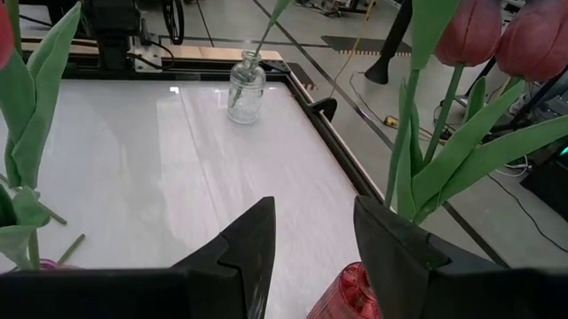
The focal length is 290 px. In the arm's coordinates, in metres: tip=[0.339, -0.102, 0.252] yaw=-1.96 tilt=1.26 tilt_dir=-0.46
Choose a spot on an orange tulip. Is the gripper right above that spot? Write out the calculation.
Orange tulip: pixel (531, 56)
Spot straight below the gripper: below the image
Offset right in the image ≈ 0.109 m
Offset up in the image ≈ 0.079 m
Image right, in the arm's axes = (cos(yaw), sin(yaw)) = (cos(-1.96), sin(-1.96)) = (-0.379, -0.925)
Image up, in the arm's axes = (-sin(yaw), cos(yaw)) = (0.925, -0.379)
Move = offset right × image right + offset up × image up = 0.109 × (-0.379, -0.925) + 0.079 × (0.925, -0.379) = (0.032, -0.131) m
Goal = tip + move = (0.339, -0.102) + (0.032, -0.131) = (0.371, -0.233) m
Length of the move = √(0.032² + (-0.131)²) = 0.135 m
Lined up (within 0.02 m)? 0.135 ≥ 0.02, so no
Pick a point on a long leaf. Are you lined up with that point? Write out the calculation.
Long leaf: pixel (430, 180)
Spot straight below the gripper: below the image
Offset right in the image ≈ 0.093 m
Offset up in the image ≈ 0.067 m
Image right, in the arm's axes = (cos(yaw), sin(yaw)) = (cos(-1.96), sin(-1.96)) = (-0.379, -0.925)
Image up, in the arm's axes = (-sin(yaw), cos(yaw)) = (0.925, -0.379)
Move = offset right × image right + offset up × image up = 0.093 × (-0.379, -0.925) + 0.067 × (0.925, -0.379) = (0.027, -0.111) m
Goal = tip + move = (0.339, -0.102) + (0.027, -0.111) = (0.366, -0.213) m
Length of the move = √(0.027² + (-0.111)²) = 0.114 m
Lined up (within 0.02 m)? 0.114 ≥ 0.02, so no
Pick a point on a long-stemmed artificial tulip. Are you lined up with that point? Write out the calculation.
Long-stemmed artificial tulip: pixel (468, 42)
Spot straight below the gripper: below the image
Offset right in the image ≈ 0.079 m
Offset up in the image ≈ 0.091 m
Image right, in the arm's axes = (cos(yaw), sin(yaw)) = (cos(-1.96), sin(-1.96)) = (-0.379, -0.925)
Image up, in the arm's axes = (-sin(yaw), cos(yaw)) = (0.925, -0.379)
Move = offset right × image right + offset up × image up = 0.079 × (-0.379, -0.925) + 0.091 × (0.925, -0.379) = (0.054, -0.108) m
Goal = tip + move = (0.339, -0.102) + (0.054, -0.108) = (0.393, -0.210) m
Length of the move = √(0.054² + (-0.108)²) = 0.121 m
Lined up (within 0.02 m)? 0.121 ≥ 0.02, so no
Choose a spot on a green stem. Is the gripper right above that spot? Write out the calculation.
Green stem: pixel (458, 69)
Spot straight below the gripper: below the image
Offset right in the image ≈ 0.085 m
Offset up in the image ≈ 0.093 m
Image right, in the arm's axes = (cos(yaw), sin(yaw)) = (cos(-1.96), sin(-1.96)) = (-0.379, -0.925)
Image up, in the arm's axes = (-sin(yaw), cos(yaw)) = (0.925, -0.379)
Move = offset right × image right + offset up × image up = 0.085 × (-0.379, -0.925) + 0.093 × (0.925, -0.379) = (0.054, -0.114) m
Goal = tip + move = (0.339, -0.102) + (0.054, -0.114) = (0.393, -0.216) m
Length of the move = √(0.054² + (-0.114)²) = 0.126 m
Lined up (within 0.02 m)? 0.126 ≥ 0.02, so no
